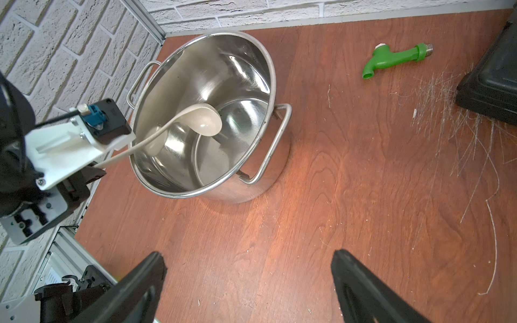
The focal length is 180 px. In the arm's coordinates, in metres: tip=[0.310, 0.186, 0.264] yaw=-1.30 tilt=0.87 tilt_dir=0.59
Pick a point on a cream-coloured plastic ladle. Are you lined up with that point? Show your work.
Cream-coloured plastic ladle: pixel (200, 116)
Going straight down, the gripper lands at: (301, 238)
Error right in the image ≈ -0.147 m
Error up in the image ≈ 0.192 m
Image right, in the arm's axes = (cos(yaw), sin(yaw)) = (cos(-1.30), sin(-1.30)) = (0.267, -0.964)
Image up, in the arm's axes = (-sin(yaw), cos(yaw)) = (0.964, 0.267)
Move = error right × image right + error up × image up = -0.147 × (0.267, -0.964) + 0.192 × (0.964, 0.267) = (0.146, 0.193) m
Target = tip + move = (0.310, 0.186) + (0.146, 0.193) = (0.456, 0.379) m
Distance to move = √(0.146² + 0.193²) = 0.242 m
Lined up (within 0.02 m)? 0.242 ≥ 0.02, so no
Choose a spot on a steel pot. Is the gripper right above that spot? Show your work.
Steel pot: pixel (219, 70)
Going straight down, the gripper lands at: (301, 238)
Error right in the image ≈ -0.128 m
Error up in the image ≈ 0.303 m
Image right, in the arm's axes = (cos(yaw), sin(yaw)) = (cos(-1.30), sin(-1.30)) = (0.267, -0.964)
Image up, in the arm's axes = (-sin(yaw), cos(yaw)) = (0.964, 0.267)
Move = error right × image right + error up × image up = -0.128 × (0.267, -0.964) + 0.303 × (0.964, 0.267) = (0.258, 0.204) m
Target = tip + move = (0.310, 0.186) + (0.258, 0.204) = (0.568, 0.390) m
Distance to move = √(0.258² + 0.204²) = 0.329 m
Lined up (within 0.02 m)? 0.329 ≥ 0.02, so no
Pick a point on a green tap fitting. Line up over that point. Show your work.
Green tap fitting: pixel (385, 58)
Going straight down, the gripper lands at: (301, 238)
Error right in the image ≈ 0.183 m
Error up in the image ≈ 0.300 m
Image right, in the arm's axes = (cos(yaw), sin(yaw)) = (cos(-1.30), sin(-1.30)) = (0.267, -0.964)
Image up, in the arm's axes = (-sin(yaw), cos(yaw)) = (0.964, 0.267)
Move = error right × image right + error up × image up = 0.183 × (0.267, -0.964) + 0.300 × (0.964, 0.267) = (0.338, -0.096) m
Target = tip + move = (0.310, 0.186) + (0.338, -0.096) = (0.648, 0.090) m
Distance to move = √(0.338² + (-0.096)²) = 0.351 m
Lined up already (within 0.02 m)? 0.351 ≥ 0.02, so no
